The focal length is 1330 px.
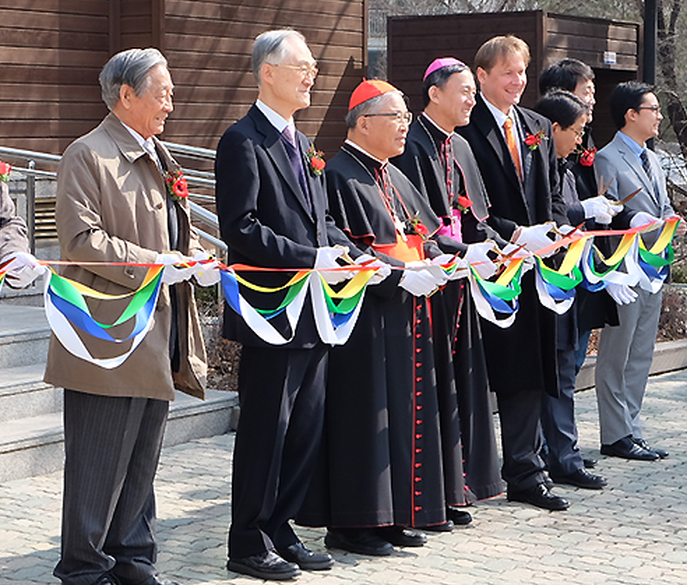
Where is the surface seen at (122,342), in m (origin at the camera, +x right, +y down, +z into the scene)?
(-0.81, 0.18, 4.90)

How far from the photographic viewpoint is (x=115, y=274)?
4.86 meters

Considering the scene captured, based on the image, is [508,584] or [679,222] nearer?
[508,584]

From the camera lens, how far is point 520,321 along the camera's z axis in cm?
680

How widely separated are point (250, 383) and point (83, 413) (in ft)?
2.61

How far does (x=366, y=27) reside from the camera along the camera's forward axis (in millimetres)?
15613

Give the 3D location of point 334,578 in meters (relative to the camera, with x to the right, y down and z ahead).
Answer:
(-0.04, 1.17, 5.44)

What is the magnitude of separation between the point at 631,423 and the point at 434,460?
2330mm

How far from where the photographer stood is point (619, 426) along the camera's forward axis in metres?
7.84

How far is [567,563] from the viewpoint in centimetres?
569

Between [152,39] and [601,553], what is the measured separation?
8.51m

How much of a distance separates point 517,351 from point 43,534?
8.13 feet

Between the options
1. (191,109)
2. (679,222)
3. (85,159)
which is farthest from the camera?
(191,109)

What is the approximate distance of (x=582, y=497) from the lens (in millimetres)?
6886

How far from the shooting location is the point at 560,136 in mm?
7351

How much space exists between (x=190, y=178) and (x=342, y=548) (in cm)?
678

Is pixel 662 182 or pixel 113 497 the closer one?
pixel 113 497

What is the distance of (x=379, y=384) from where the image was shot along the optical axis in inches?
229

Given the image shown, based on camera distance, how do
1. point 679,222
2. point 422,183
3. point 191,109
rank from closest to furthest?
point 422,183 → point 679,222 → point 191,109

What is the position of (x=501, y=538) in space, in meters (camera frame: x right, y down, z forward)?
(0.73, 1.12, 6.11)

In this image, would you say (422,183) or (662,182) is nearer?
(422,183)

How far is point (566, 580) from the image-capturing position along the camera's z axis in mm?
5433

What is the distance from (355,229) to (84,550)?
6.05 feet
